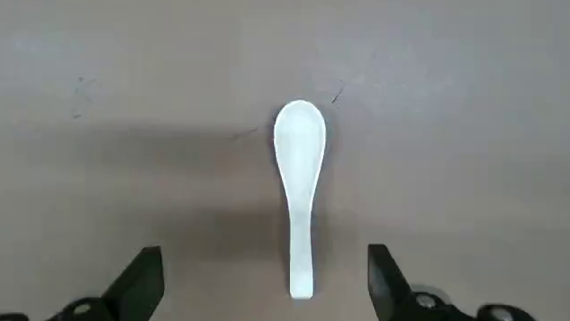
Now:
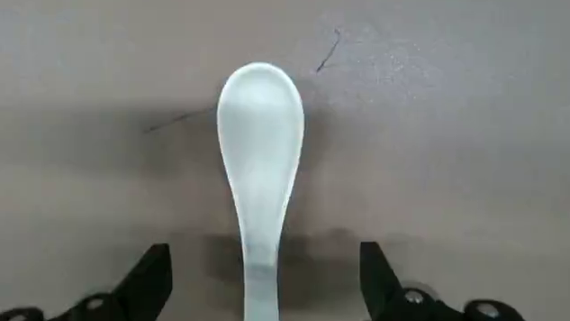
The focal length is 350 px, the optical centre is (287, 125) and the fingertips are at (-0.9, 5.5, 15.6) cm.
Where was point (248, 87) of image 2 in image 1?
[293, 116]
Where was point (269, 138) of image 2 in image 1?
[305, 146]
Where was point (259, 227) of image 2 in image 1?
[299, 201]
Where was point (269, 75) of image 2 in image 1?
[305, 108]
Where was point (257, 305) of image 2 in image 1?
[298, 250]
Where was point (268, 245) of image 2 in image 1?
[304, 212]
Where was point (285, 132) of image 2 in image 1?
[316, 145]
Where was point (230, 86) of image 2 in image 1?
[282, 115]
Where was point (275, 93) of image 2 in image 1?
[309, 120]
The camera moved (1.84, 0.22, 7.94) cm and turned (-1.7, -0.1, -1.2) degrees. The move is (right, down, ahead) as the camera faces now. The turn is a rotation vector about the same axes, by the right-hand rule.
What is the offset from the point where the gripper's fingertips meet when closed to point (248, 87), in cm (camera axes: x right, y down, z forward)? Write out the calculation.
Same point in image 1: (293, 116)
Lens distortion: small
With the camera's turn undone = (293, 116) rotated by (1.7, 0.1, 1.2) degrees = (294, 106)
Parallax in x = 294 - 248 = 46 px
Pixels from centre = 294 - 287 = 7 px
Depth = (focal length * move right - pixels from centre * move ahead) / parallax = (350 * 1.84 - 7 * 7.94) / 46 = (644 - 55.58) / 46 = 588.42 / 46 = 12.8 cm
Right of the camera = (x - centre x) * depth / focal length = (248 - 287) * 12.8 / 350 = -1.4 cm
Down from the camera = (y - centre y) * depth / focal length = (87 - 125) * 12.8 / 350 = -1.4 cm
Offset = (right, down, depth) - fingertips = (-1.4, -1.4, 12.8) - (-0.9, 5.5, 15.6) = (-0.5, -6.9, -2.8) cm
Is that point where the fingertips would close? no
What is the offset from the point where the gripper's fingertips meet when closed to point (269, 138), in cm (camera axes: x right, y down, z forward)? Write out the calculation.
Same point in image 1: (305, 146)
Lens distortion: small
With the camera's turn undone = (305, 146) rotated by (1.7, 0.1, 1.2) degrees = (305, 136)
Parallax in x = 305 - 269 = 36 px
Pixels from centre = 305 - 287 = 18 px
Depth = (focal length * move right - pixels from centre * move ahead) / parallax = (350 * 1.84 - 18 * 7.94) / 36 = (644 - 142.92) / 36 = 501.08 / 36 = 13.9 cm
Right of the camera = (x - centre x) * depth / focal length = (269 - 287) * 13.9 / 350 = -0.7 cm
Down from the camera = (y - centre y) * depth / focal length = (138 - 125) * 13.9 / 350 = 0.5 cm
Offset = (right, down, depth) - fingertips = (-0.7, 0.5, 13.9) - (-0.9, 5.5, 15.6) = (0.2, -5.0, -1.7) cm
Is that point where the fingertips would close? no
